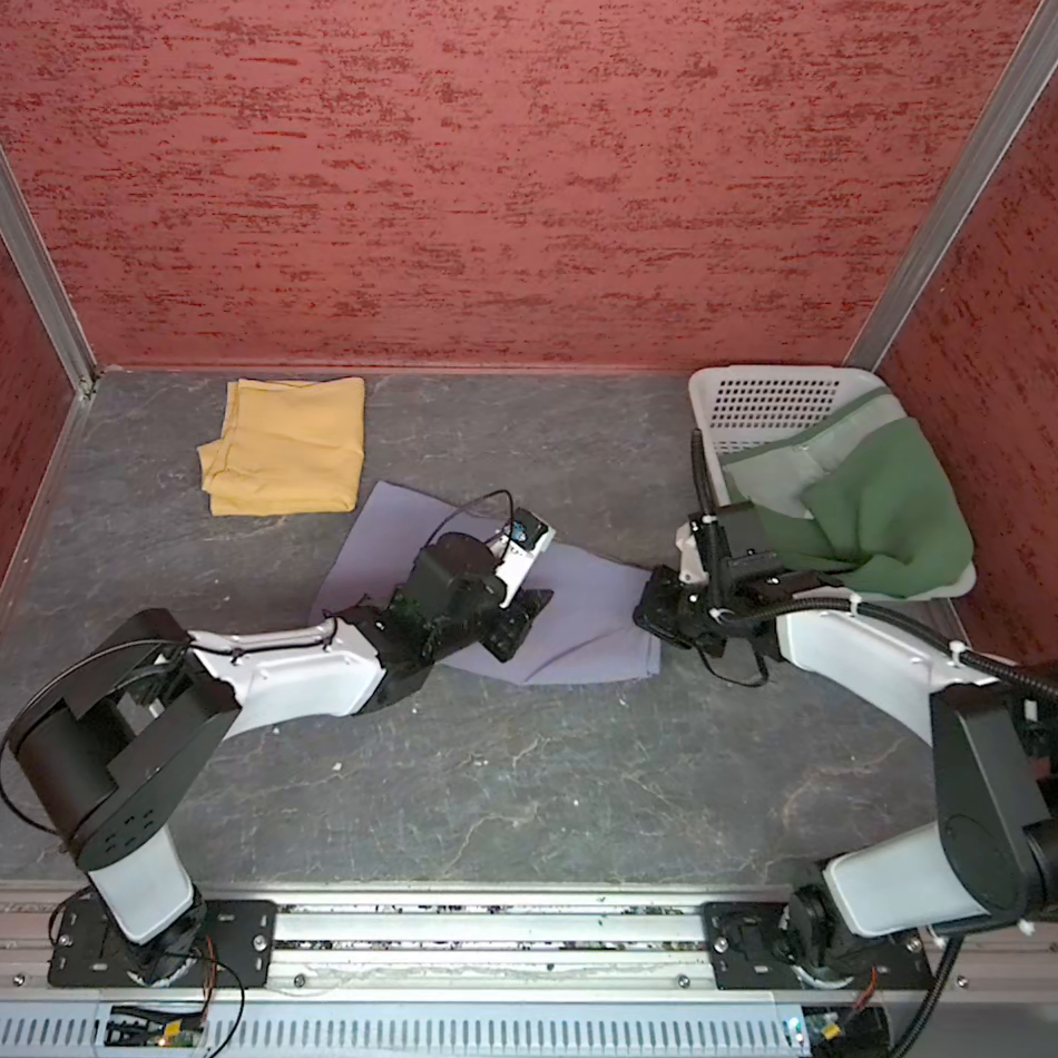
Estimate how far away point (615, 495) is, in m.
1.114
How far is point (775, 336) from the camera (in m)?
1.236
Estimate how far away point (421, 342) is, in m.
1.249
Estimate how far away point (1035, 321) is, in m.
0.923
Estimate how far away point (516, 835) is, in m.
0.822
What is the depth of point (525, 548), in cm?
76.8
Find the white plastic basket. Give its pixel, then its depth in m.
(732, 408), 1.144 m
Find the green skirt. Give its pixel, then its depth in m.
(863, 487), 1.002 m
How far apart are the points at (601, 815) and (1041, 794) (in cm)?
45.8
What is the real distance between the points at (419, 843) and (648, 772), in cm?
25.6
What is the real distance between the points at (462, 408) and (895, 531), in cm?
58.8
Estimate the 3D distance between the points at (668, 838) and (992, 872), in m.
0.398
